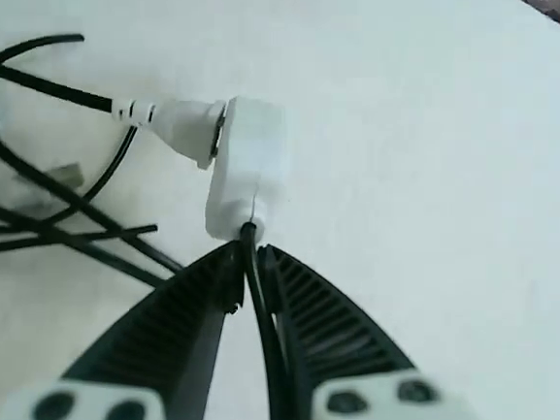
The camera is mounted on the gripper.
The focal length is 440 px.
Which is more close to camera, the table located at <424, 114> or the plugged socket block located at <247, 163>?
the plugged socket block
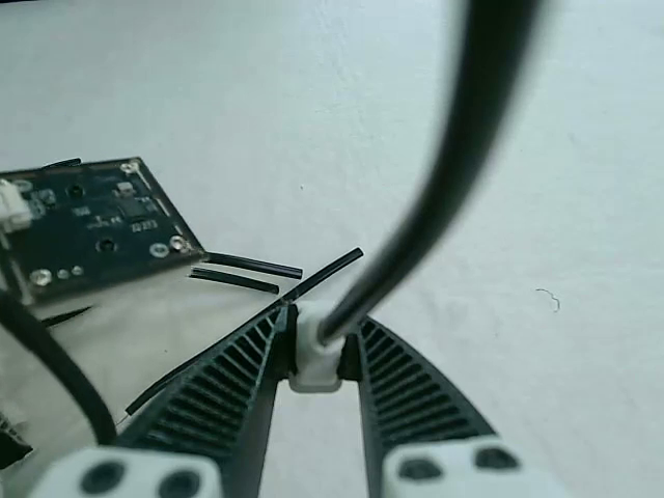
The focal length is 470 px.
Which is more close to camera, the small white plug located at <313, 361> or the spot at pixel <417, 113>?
the small white plug located at <313, 361>
